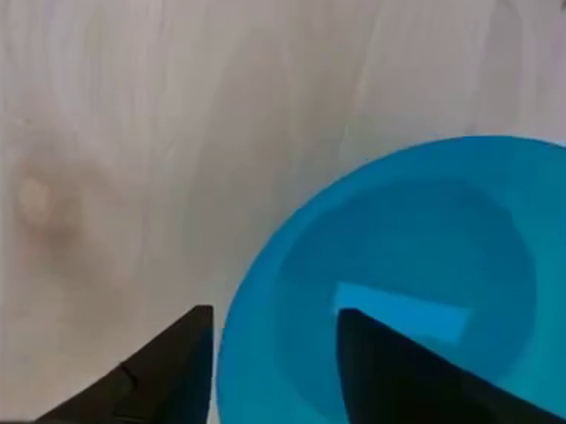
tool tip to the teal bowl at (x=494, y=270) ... 0.092 meters
